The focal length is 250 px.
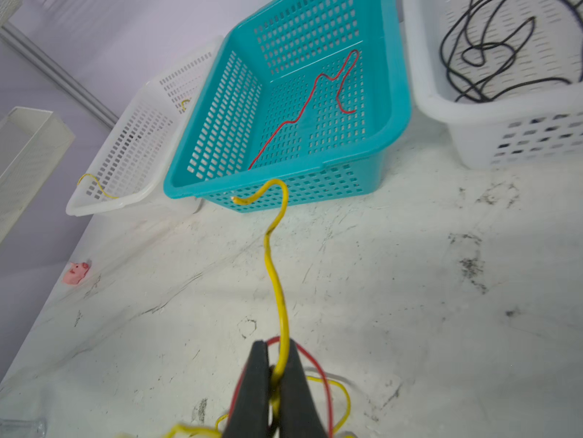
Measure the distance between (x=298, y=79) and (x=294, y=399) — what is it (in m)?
0.473

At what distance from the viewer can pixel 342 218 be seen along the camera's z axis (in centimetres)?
28.1

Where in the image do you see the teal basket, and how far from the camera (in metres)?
(399, 121), 0.173 metres

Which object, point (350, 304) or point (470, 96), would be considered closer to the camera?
point (350, 304)

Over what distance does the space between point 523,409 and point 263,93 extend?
19.23 inches

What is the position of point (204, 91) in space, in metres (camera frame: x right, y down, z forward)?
(-0.130, -0.177, 0.350)

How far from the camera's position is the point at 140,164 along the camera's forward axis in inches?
20.02

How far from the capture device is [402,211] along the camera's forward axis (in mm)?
256

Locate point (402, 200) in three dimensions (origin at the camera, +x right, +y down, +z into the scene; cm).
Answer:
(11.2, -1.8, 26.1)

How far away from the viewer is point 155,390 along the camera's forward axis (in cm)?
28.1

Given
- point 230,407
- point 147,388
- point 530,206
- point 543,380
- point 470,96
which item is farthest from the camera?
point 147,388

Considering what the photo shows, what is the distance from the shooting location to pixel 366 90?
351 millimetres

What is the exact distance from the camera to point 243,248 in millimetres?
324

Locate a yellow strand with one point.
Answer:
(270, 266)

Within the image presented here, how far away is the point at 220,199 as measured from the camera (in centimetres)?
29.3

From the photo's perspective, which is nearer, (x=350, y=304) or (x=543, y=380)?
(x=543, y=380)

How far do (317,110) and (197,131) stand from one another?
7.20 inches

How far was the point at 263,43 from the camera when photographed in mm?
433

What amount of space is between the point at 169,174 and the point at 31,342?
0.486 m
